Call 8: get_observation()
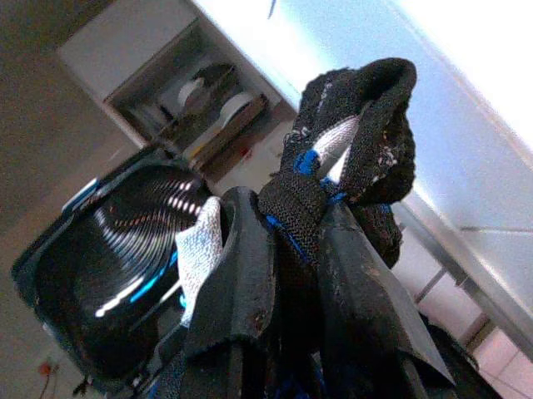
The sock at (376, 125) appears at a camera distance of 9.6 centimetres.
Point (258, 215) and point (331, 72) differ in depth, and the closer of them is point (258, 215).
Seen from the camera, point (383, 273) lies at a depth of 6.7 centimetres.
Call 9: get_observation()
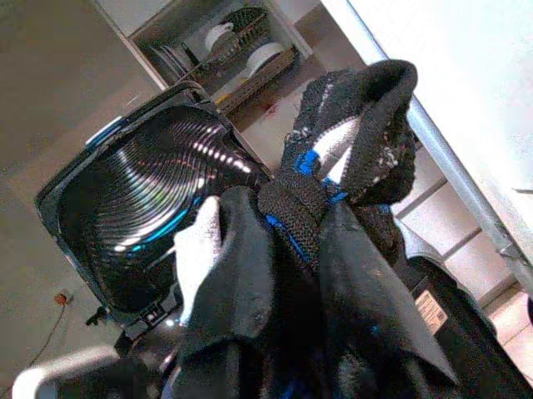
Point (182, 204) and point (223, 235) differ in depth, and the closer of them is point (223, 235).
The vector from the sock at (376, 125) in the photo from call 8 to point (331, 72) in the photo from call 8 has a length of 2.9 centimetres.
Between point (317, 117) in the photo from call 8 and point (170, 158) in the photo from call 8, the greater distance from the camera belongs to point (170, 158) in the photo from call 8.
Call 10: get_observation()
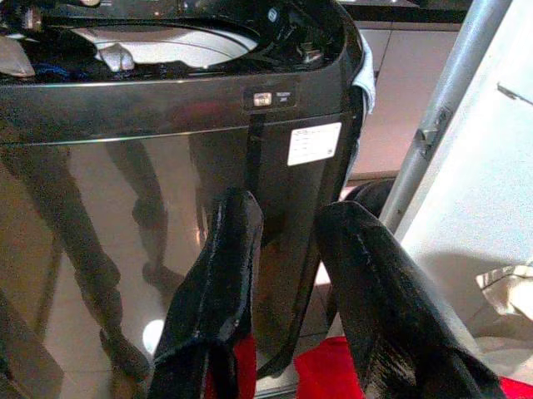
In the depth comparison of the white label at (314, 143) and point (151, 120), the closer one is point (151, 120).
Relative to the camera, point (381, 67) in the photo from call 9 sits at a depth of 10.9 centimetres.
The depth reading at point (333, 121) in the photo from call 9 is 10.2 centimetres.
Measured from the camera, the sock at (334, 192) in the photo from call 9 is 9.2 centimetres away.
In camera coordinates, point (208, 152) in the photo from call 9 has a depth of 77.8 centimetres.
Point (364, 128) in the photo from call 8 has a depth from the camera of 9.6 centimetres.
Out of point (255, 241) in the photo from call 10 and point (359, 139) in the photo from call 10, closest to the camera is point (255, 241) in the photo from call 10.
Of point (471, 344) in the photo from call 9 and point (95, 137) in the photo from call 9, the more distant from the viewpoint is point (95, 137) in the photo from call 9.
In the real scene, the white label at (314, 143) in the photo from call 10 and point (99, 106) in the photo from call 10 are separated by 21.4 centimetres, point to point.
